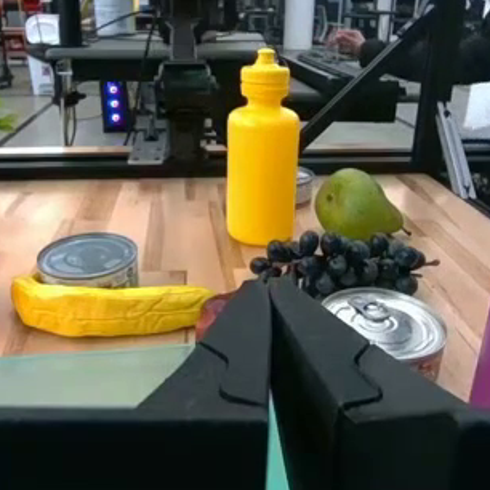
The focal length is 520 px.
If the yellow squeeze bottle @ (x=265, y=128) and the green pear swapped places, would the yellow squeeze bottle @ (x=265, y=128) end up farther left in the picture?
no
A cursor meant for the yellow squeeze bottle @ (x=265, y=128) was placed on the green pear by mistake. Which direction, as seen in this photo, corrects it: right or left?
left
